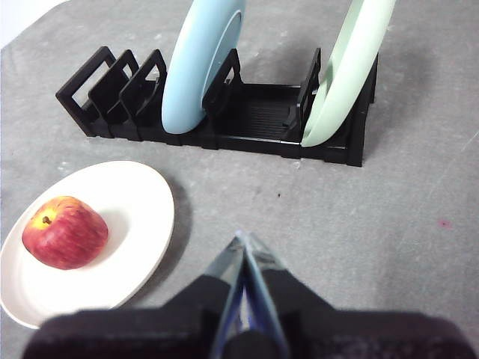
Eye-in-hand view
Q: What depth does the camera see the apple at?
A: 322 millimetres
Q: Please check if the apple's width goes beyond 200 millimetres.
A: No
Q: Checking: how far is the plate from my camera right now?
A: 411 millimetres
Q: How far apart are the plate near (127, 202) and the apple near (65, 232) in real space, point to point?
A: 95 millimetres
